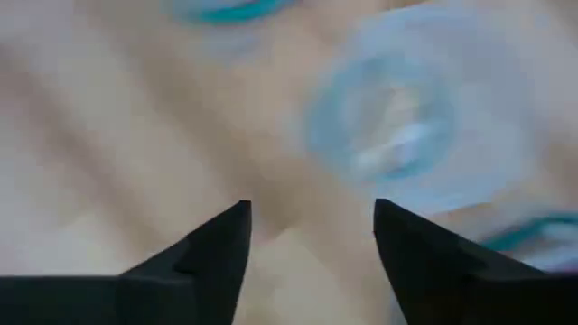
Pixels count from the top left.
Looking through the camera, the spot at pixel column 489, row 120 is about 228 mm away.
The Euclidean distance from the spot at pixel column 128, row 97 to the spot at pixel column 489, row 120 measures 293 mm.
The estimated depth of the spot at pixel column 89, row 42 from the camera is 247 mm.
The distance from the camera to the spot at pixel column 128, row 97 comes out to 245 mm.
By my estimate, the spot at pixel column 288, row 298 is 230 mm from the camera.
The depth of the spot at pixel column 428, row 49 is 233 mm.
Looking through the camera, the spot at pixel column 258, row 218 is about 235 mm away.
